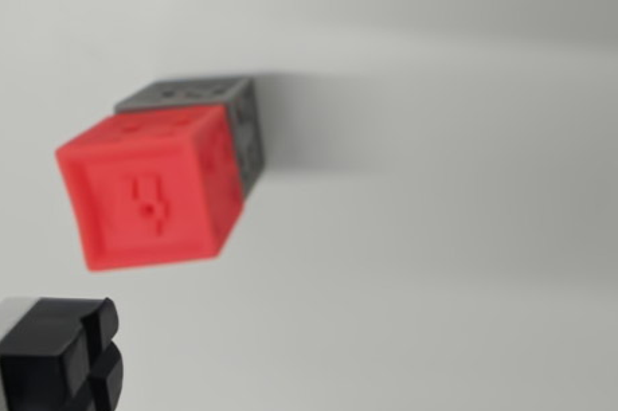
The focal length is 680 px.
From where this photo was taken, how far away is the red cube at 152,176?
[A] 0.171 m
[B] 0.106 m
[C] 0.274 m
[C]
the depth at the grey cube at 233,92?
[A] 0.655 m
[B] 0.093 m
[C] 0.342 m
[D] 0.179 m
[C]
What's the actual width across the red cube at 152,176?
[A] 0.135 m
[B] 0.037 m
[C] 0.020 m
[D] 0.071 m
[D]
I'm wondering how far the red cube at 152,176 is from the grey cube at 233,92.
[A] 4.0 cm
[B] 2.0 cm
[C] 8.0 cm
[C]
